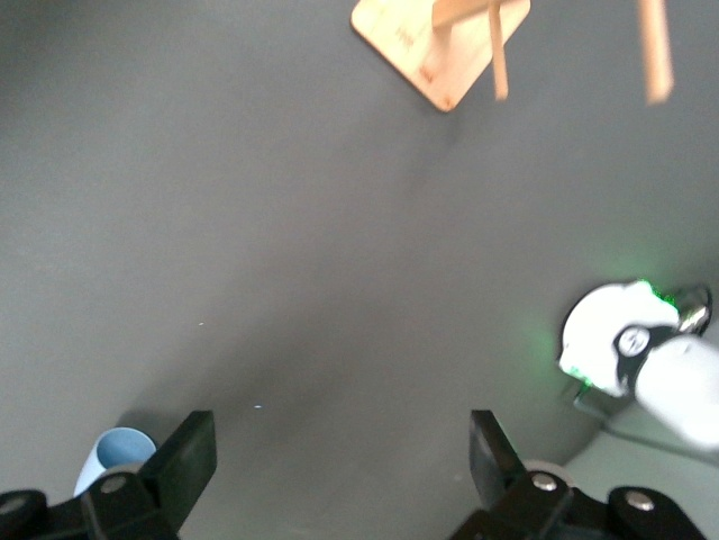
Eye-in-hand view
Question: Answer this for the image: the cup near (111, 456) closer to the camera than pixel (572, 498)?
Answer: no

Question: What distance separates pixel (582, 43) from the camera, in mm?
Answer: 544 mm

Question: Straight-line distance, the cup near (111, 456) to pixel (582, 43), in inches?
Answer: 33.3 in

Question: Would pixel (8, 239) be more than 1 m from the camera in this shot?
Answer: no

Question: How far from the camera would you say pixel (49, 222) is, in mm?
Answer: 499 mm

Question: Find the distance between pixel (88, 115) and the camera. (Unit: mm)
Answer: 468 mm

